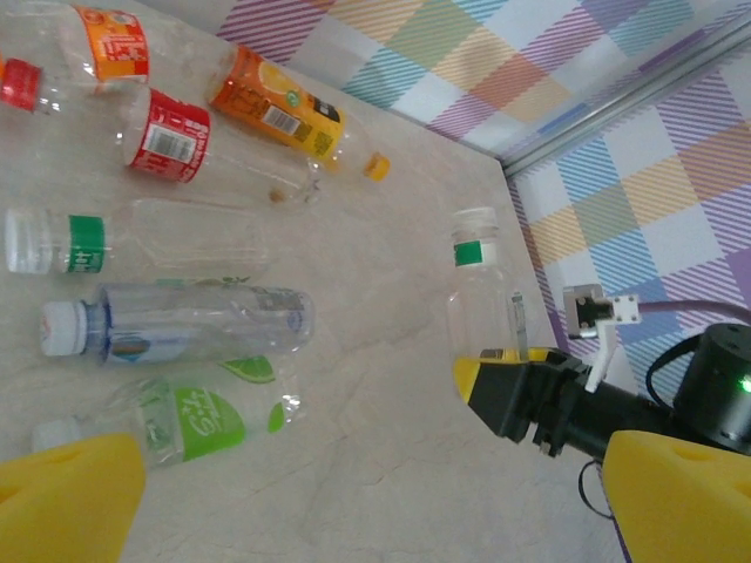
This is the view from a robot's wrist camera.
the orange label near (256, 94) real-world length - 0.122 metres.
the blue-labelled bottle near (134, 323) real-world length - 0.180 metres.
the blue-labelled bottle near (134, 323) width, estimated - 0.049 metres.
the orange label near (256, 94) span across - 0.055 metres.
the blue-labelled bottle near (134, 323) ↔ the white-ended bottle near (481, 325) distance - 0.259 metres.
